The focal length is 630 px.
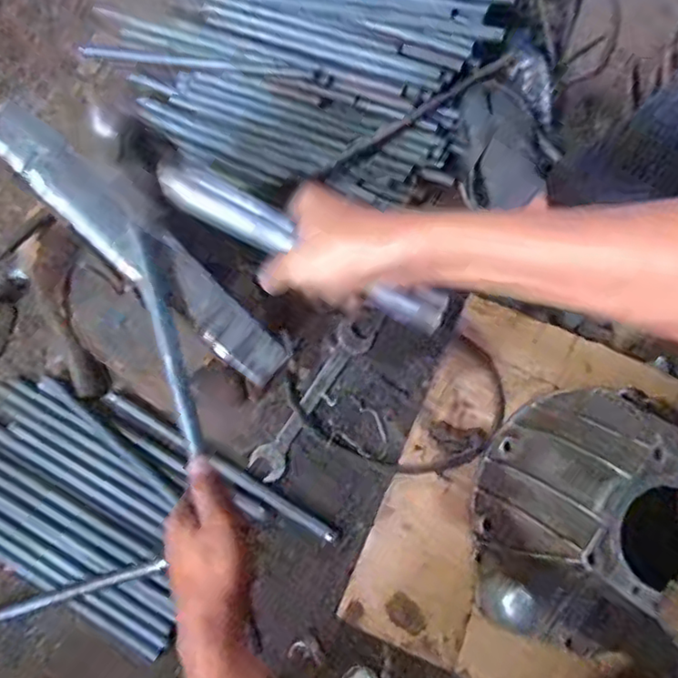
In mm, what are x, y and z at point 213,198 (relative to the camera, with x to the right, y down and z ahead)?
(-83, -93, 411)

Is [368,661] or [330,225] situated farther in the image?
[368,661]

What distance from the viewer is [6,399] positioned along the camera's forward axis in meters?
0.80

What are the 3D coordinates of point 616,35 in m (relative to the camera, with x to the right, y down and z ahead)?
(0.427, -0.468, 0.958)

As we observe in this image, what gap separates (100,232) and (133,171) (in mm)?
127

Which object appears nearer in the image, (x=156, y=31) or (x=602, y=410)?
(x=602, y=410)

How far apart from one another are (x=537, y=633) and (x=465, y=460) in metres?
0.21

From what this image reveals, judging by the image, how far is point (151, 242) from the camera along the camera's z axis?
1.609 feet

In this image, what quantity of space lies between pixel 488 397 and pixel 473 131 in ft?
1.17

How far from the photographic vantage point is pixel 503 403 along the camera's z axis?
2.675ft

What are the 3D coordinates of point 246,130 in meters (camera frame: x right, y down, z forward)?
(-0.125, -0.281, 0.838)

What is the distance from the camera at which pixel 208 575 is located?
40.0cm

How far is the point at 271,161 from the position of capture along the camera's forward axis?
829mm

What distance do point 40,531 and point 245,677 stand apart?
1.586 feet

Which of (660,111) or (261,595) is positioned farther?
(660,111)

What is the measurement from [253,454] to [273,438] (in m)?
0.03

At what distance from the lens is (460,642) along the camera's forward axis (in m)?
0.75

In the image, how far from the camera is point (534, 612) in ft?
2.34

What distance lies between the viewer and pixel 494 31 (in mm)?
813

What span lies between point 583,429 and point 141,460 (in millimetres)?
523

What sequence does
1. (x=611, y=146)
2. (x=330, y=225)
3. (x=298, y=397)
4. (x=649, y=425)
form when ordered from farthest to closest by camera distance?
(x=611, y=146) > (x=298, y=397) > (x=649, y=425) > (x=330, y=225)

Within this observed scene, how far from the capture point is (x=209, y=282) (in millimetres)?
503

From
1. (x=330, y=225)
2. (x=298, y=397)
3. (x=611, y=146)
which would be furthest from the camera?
(x=611, y=146)
